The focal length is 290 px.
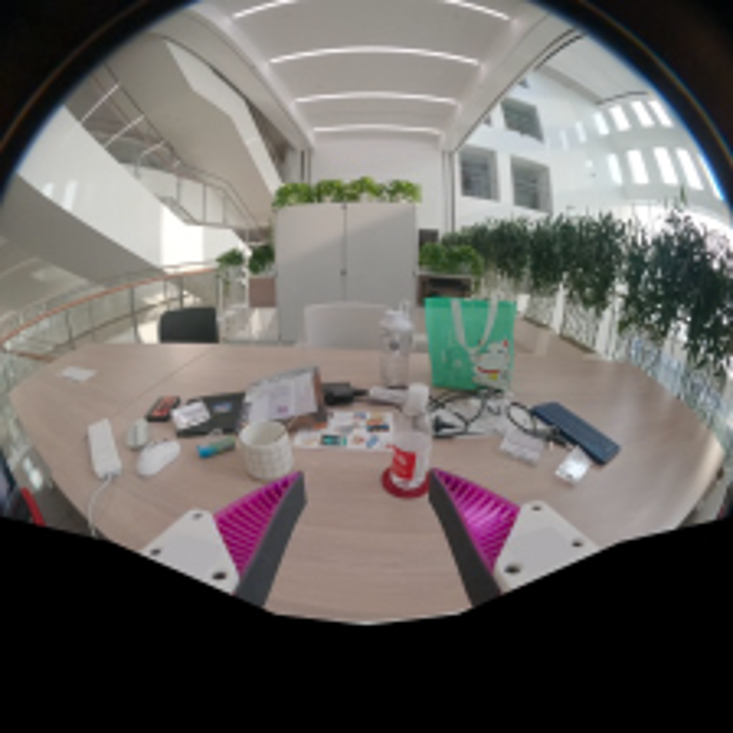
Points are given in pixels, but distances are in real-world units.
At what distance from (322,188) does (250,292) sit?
145.6 cm

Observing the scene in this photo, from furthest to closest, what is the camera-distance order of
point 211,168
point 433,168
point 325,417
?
1. point 433,168
2. point 211,168
3. point 325,417

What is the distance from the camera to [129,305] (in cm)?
289.4

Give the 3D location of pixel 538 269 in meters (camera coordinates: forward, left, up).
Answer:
(2.955, -2.114, 1.181)

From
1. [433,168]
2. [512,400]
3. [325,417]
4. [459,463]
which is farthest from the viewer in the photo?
[433,168]

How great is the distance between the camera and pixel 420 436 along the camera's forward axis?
40.7cm

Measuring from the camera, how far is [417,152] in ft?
19.062

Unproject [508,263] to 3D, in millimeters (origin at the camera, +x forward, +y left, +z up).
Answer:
(3496, -1976, 1428)

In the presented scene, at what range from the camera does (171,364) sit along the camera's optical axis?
93.3cm

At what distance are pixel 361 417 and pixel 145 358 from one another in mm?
1067

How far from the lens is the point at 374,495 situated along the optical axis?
42.5 cm

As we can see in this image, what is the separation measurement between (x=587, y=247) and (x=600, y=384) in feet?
7.110

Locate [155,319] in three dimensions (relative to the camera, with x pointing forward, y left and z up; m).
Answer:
(3.456, 3.287, 0.708)

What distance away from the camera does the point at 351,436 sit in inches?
22.71

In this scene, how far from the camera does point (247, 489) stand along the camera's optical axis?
0.416 meters

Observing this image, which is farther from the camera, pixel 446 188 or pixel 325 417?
pixel 446 188

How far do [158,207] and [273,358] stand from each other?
4170 mm

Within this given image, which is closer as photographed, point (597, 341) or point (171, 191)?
point (597, 341)

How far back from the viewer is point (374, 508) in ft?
1.305

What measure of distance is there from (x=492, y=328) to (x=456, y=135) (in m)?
6.823

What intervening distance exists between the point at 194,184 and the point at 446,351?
550.0 centimetres

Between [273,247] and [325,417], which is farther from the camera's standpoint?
[273,247]

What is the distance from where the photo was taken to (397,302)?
2930mm
